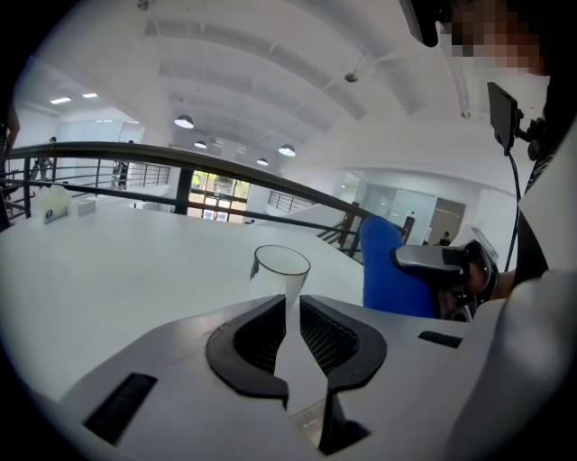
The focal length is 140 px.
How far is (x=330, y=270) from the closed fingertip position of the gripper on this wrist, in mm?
357

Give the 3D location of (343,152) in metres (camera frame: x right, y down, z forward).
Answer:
(1.623, -2.439, 3.772)

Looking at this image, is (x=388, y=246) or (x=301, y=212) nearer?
(x=388, y=246)

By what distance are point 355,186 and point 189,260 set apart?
225.40 inches

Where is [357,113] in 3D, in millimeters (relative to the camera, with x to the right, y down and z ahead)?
(1895, -3385, 3001)

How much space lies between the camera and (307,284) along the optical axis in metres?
0.325

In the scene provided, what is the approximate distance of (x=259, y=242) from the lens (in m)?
0.480

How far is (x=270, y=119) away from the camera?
4236mm

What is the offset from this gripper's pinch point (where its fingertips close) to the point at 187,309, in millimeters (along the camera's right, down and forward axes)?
(-164, 66, 49)

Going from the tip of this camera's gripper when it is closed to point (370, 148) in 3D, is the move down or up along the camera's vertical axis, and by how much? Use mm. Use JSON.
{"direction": "up", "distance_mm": 2249}

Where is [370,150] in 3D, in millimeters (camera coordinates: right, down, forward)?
(2071, -2095, 2985)

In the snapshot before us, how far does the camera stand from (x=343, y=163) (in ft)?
12.467

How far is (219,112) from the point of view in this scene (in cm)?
381.2

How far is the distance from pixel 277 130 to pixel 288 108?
1.414 m

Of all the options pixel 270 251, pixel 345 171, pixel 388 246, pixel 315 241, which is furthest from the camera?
pixel 345 171

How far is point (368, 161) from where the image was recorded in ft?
10.126

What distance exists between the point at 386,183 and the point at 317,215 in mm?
3340

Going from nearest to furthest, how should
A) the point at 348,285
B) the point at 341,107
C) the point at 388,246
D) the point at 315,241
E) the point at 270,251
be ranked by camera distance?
the point at 388,246 < the point at 270,251 < the point at 348,285 < the point at 315,241 < the point at 341,107

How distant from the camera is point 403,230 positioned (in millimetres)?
2077

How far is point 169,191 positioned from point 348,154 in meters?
7.794

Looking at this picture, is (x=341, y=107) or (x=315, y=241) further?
(x=341, y=107)

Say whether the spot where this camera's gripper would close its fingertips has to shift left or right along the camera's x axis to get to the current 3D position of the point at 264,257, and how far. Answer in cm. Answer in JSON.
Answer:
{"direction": "left", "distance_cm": 5.5}

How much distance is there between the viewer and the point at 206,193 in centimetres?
650.0

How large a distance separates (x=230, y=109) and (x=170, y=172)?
4072 millimetres

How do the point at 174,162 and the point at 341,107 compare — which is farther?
the point at 341,107

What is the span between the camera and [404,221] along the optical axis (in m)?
3.819

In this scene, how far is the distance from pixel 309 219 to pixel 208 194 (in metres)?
6.347
